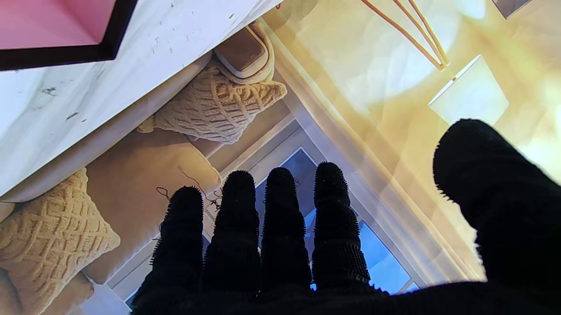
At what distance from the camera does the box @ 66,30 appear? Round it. That's 17 centimeters.
